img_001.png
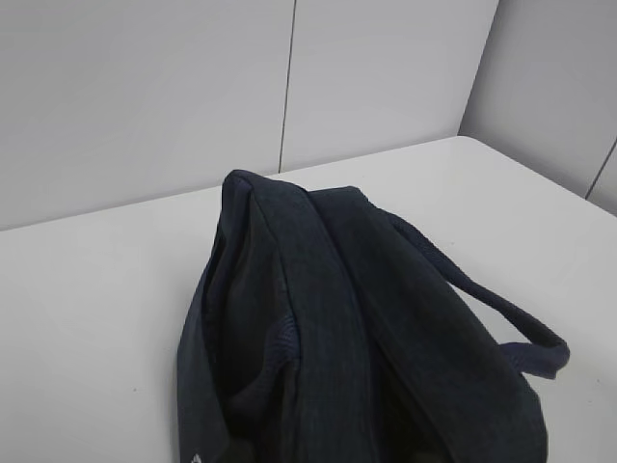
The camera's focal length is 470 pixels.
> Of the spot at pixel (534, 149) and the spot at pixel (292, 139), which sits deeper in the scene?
It's the spot at pixel (534, 149).
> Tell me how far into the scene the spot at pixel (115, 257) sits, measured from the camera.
Its depth is about 506 mm.
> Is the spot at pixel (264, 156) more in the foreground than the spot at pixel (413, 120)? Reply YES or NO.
YES
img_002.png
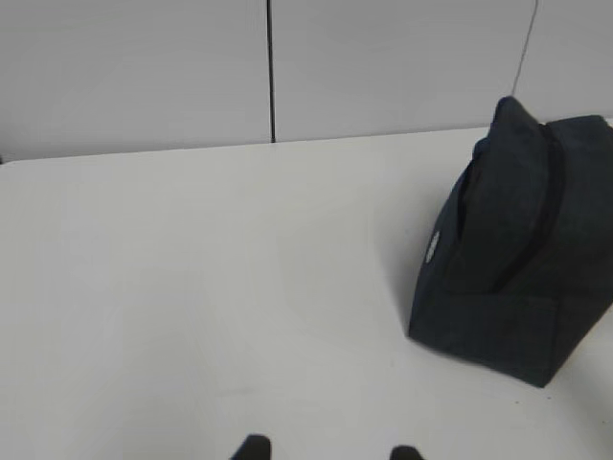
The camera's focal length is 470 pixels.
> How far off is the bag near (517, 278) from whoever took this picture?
I'd say 368 mm.
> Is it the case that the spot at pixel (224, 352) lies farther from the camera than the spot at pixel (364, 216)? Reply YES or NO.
NO
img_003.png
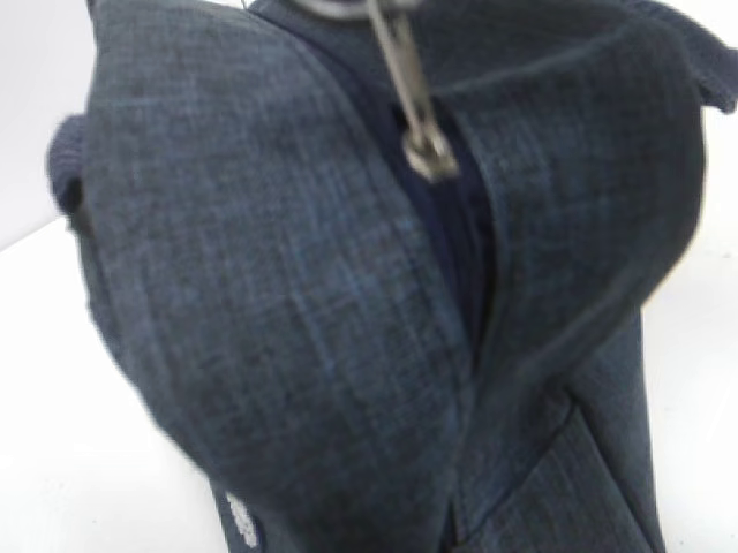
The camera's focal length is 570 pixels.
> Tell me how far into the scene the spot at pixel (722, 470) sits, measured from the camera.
It's 224 mm away.
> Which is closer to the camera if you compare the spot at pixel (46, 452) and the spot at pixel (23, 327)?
The spot at pixel (46, 452) sits closer.
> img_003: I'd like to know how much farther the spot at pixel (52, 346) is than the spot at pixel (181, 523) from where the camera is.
About 109 mm.
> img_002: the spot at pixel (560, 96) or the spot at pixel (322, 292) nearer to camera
That's the spot at pixel (322, 292).
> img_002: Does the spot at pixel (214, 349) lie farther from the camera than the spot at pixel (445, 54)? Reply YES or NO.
NO
